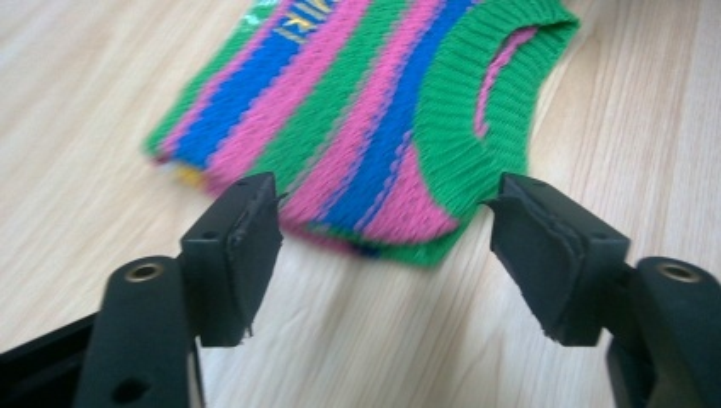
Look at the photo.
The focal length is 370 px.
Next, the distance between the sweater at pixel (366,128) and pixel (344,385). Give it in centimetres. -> 9.7
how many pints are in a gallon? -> there are 8 pints in a gallon.
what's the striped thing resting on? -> a light wood-grain surface
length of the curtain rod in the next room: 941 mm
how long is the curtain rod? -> the curtain rod is 941 mm long.
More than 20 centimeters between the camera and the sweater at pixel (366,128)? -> No
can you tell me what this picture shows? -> a pink, blue and green striped knit garment lies on a pale wooden surface, with two black gripper fingers in front of it.
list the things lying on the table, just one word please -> knitwear
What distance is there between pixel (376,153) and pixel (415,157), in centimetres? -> 1.5
